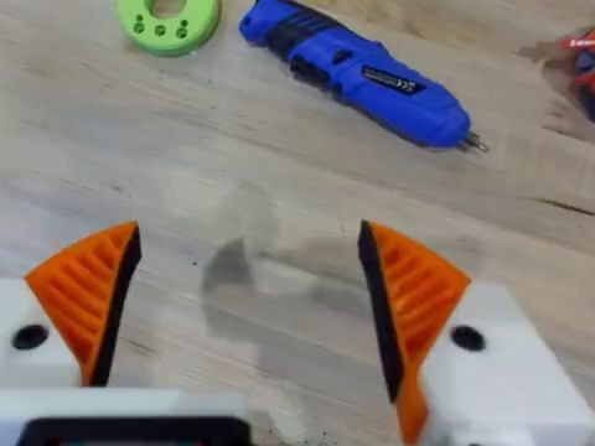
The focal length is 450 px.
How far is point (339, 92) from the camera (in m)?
0.37
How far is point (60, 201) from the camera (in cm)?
41.3
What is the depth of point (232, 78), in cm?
40.7
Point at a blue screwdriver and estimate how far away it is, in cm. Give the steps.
Position in the image: (343, 62)
Edges: (352, 106), (384, 49)
Size in pixels = √((384 - 352)² + (106 - 49)²) = 65 px
Real size ≈ 5.0 cm
Distance = focal length · real size / size in pixels = 450 · 5.0 / 65 = 34.6 cm
